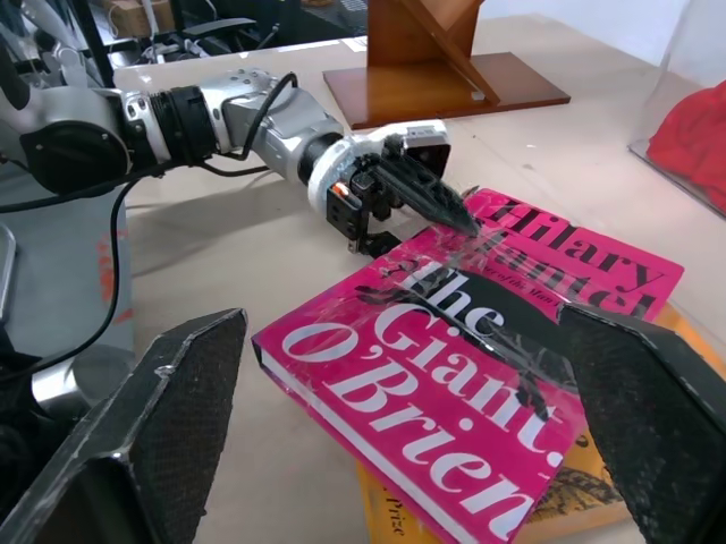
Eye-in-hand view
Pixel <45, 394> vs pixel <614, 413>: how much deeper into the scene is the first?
around 31.8 cm
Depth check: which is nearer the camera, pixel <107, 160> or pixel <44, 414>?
pixel <107, 160>
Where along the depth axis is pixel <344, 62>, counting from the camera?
around 68.2 cm
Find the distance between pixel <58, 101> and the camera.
around 30.7 cm
